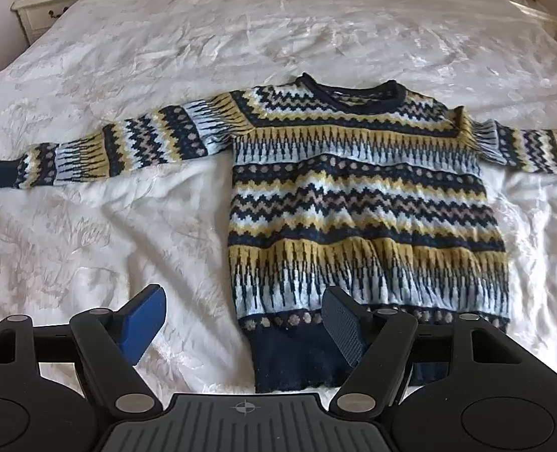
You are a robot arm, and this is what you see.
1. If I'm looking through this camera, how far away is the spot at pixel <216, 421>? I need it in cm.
About 5.8 cm from the camera.
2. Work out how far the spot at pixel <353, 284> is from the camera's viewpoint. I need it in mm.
Estimated at 415 mm.
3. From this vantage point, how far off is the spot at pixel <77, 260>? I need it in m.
About 0.412 m.
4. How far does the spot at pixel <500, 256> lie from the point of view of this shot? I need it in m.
The depth is 0.438 m.
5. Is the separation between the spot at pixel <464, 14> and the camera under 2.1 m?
Yes
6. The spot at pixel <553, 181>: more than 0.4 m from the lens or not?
Yes
